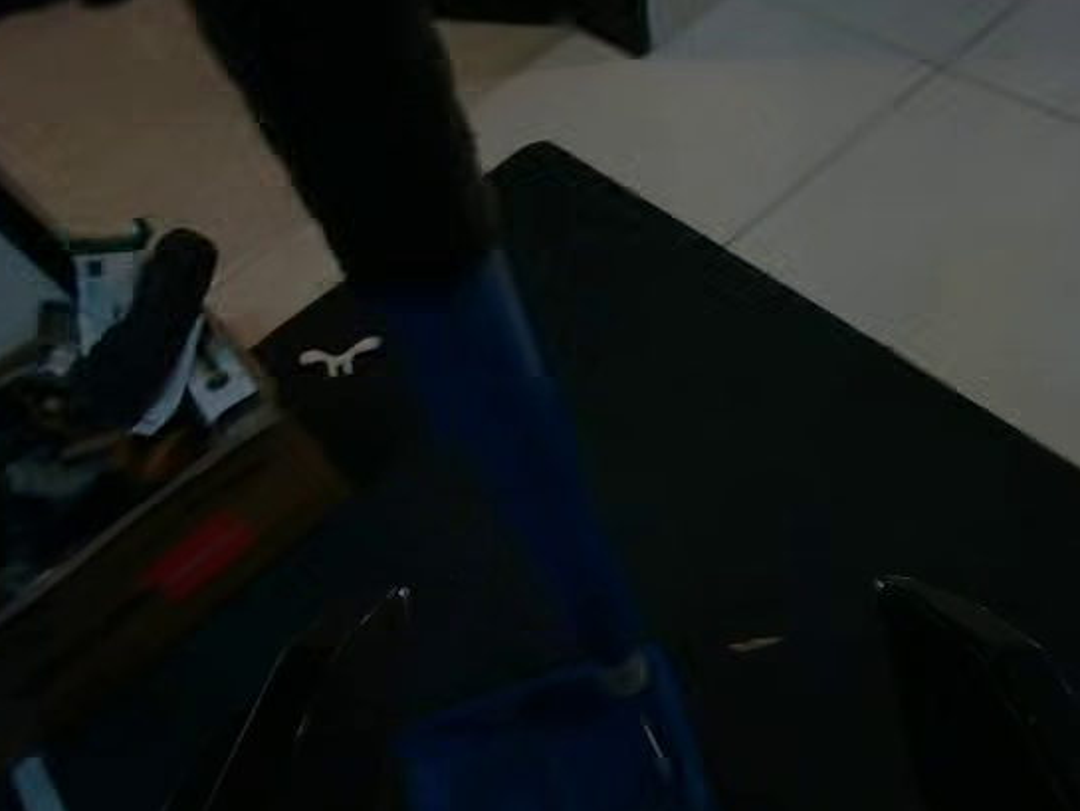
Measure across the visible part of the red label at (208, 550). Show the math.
Actual size ≈ 9.6 cm
Edge pixels: (158, 592), (244, 521)
Size in the image = √((244 − 158)² + (592 − 521)²) = 112 px
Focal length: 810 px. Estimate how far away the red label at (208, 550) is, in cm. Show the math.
Depth = focal length × actual size / size in the image = 810 × 9.6 / 112 = 69.4 cm
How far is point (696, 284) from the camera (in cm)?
92.0
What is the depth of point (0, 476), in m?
0.687
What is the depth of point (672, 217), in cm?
101.0
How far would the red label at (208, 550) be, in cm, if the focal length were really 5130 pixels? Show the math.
Depth = focal length × actual size / size in the image = 5130 × 9.6 / 112 = 439.7 cm
